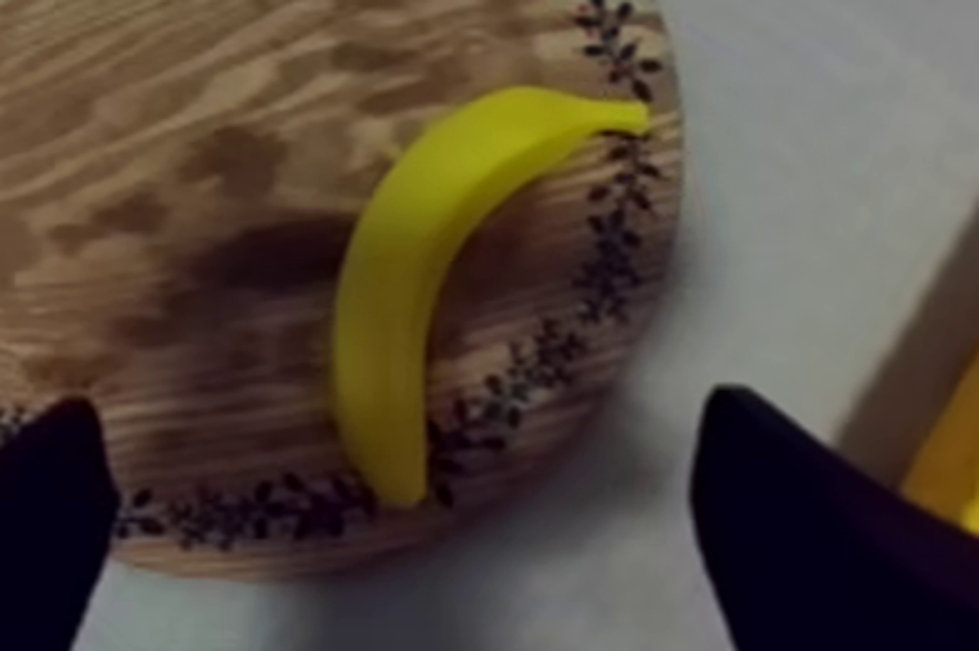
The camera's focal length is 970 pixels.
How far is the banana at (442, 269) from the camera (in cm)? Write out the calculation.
Actual size ≈ 12.5 cm
Endpoints: (341, 438), (552, 89)
Size in pixels = √((552 - 341)² + (438 - 89)²) = 408 px
Depth = focal length · actual size / size in pixels = 970 · 12.5 / 408 = 29.7 cm
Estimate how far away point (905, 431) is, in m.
0.309
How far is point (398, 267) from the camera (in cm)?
28.2
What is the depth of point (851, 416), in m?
0.310
